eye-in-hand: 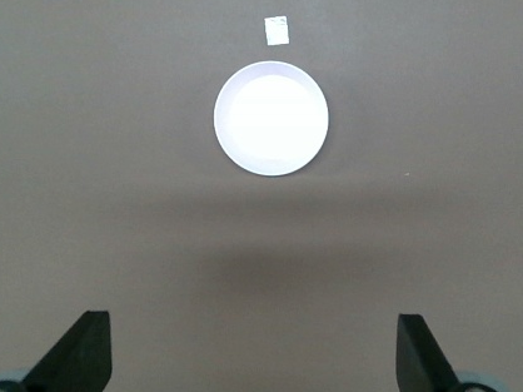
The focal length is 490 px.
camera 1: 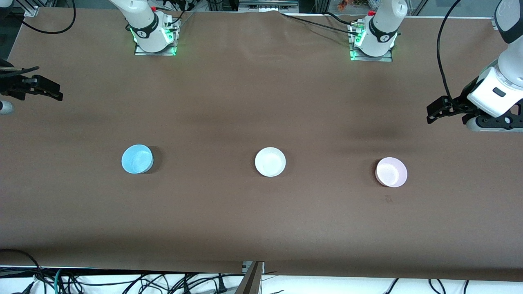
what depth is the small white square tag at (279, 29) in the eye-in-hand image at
53.3 cm.
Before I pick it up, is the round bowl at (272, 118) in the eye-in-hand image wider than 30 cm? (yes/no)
No.
